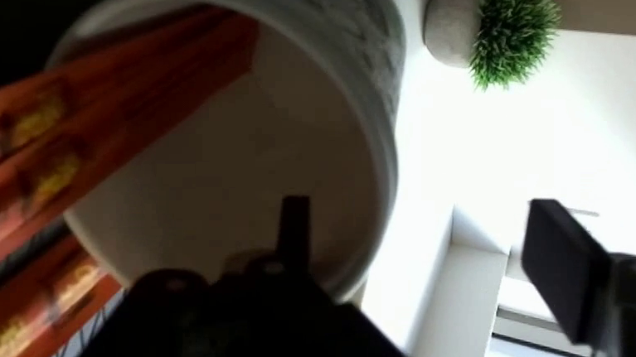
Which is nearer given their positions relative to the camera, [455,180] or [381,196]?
[381,196]

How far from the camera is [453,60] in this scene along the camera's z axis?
1.930 ft

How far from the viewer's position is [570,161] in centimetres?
91.6

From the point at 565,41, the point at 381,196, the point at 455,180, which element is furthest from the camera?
the point at 455,180

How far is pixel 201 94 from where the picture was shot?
19.2 centimetres

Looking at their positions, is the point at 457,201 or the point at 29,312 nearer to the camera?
the point at 29,312

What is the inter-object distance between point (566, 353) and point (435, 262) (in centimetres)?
35.9

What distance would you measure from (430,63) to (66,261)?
20.03 inches

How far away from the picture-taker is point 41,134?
0.137 metres

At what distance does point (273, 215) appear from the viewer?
0.620 ft

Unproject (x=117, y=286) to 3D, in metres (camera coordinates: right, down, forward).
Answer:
(-0.062, 0.033, 0.186)

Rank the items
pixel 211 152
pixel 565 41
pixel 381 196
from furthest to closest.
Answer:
1. pixel 565 41
2. pixel 211 152
3. pixel 381 196

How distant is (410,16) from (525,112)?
0.425 meters

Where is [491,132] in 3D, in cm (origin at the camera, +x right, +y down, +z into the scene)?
(26.1, -7.0, 92.3)

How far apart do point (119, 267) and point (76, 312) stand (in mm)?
20

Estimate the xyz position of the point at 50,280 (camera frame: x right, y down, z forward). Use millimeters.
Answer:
(-70, 27, 159)

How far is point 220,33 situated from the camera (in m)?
0.190

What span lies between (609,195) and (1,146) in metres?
0.951

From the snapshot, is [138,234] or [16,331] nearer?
[16,331]

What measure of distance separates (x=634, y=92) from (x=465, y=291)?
1.290ft

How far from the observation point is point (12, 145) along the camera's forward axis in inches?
5.13

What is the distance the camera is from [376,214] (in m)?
0.144

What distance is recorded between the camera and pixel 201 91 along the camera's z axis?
0.630ft
